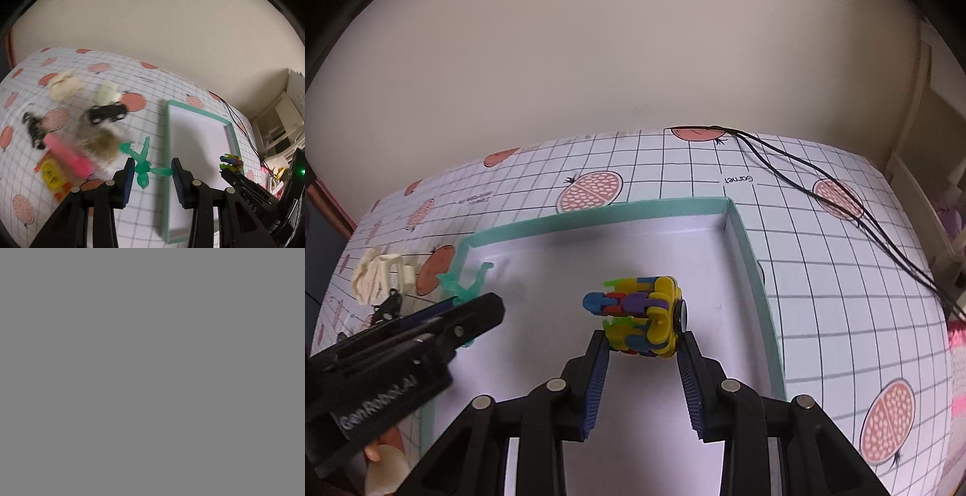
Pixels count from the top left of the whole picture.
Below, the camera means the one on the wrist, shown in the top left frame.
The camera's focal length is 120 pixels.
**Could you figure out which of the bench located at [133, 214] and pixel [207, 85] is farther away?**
Pixel [207, 85], by depth.

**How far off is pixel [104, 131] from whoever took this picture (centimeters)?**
Roughly 17.2 cm.

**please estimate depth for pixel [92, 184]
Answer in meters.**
The depth is 0.159 m.

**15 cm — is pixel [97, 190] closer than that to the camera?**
Yes.

